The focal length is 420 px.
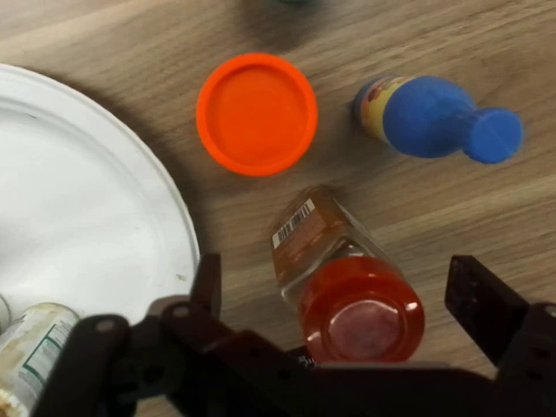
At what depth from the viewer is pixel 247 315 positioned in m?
0.268

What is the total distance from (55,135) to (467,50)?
0.222 m

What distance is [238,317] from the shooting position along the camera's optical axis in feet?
0.879

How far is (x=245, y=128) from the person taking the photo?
0.598 feet

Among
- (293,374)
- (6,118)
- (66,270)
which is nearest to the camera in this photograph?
(293,374)

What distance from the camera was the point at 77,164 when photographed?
228mm

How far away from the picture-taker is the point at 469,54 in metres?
0.231

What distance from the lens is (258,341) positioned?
0.094m

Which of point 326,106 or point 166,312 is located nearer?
point 166,312

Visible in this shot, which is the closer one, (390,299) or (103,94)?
(390,299)

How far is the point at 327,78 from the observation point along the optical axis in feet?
0.750

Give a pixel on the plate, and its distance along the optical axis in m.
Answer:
(51, 208), 0.236 m

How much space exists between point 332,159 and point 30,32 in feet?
0.559

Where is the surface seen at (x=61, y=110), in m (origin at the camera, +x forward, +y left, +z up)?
(0.201, 0.105, 0.047)

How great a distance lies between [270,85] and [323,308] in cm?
9.5

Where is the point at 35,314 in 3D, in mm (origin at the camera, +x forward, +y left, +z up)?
(240, 141, -62)

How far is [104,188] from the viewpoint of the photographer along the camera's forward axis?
233 mm

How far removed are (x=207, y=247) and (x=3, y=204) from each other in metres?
0.118
